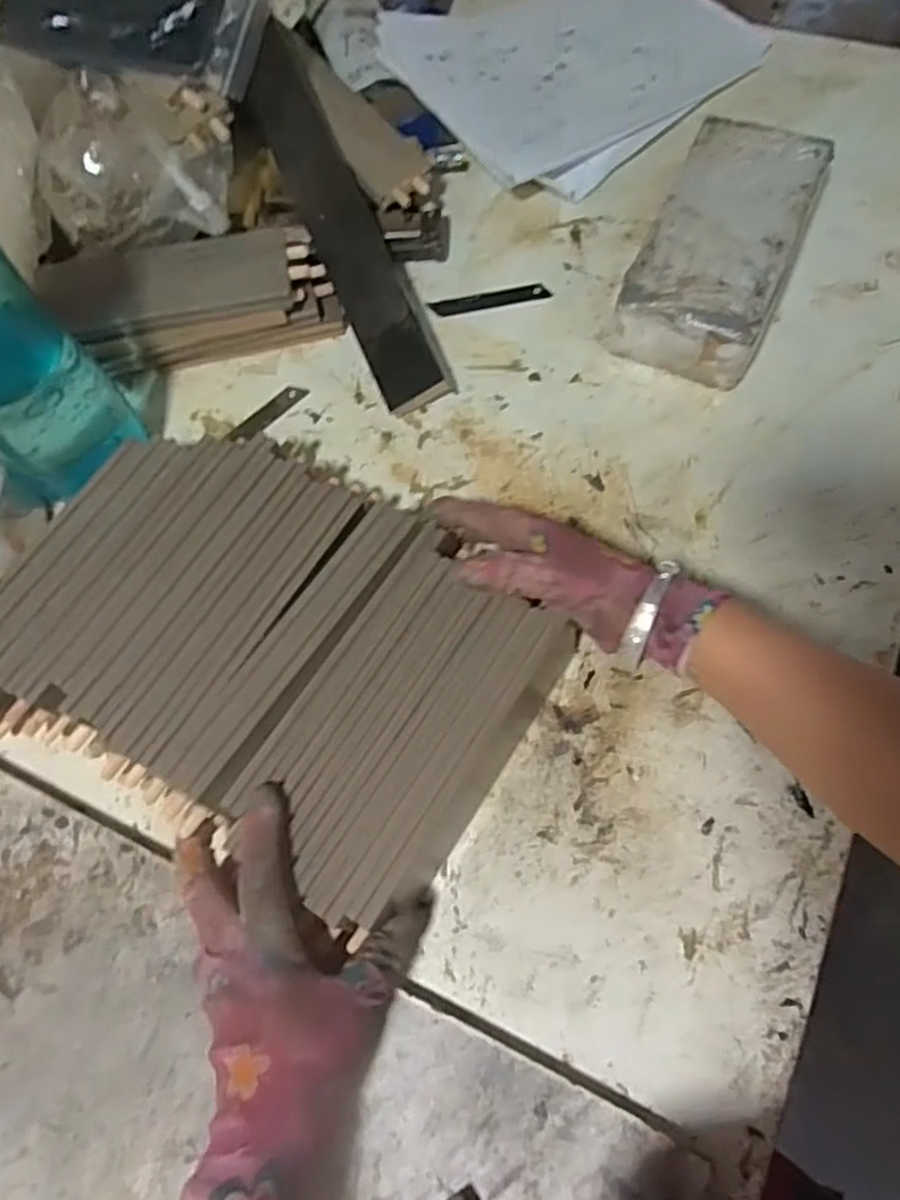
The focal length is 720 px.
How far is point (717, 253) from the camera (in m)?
0.527
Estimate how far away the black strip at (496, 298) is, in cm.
59.7
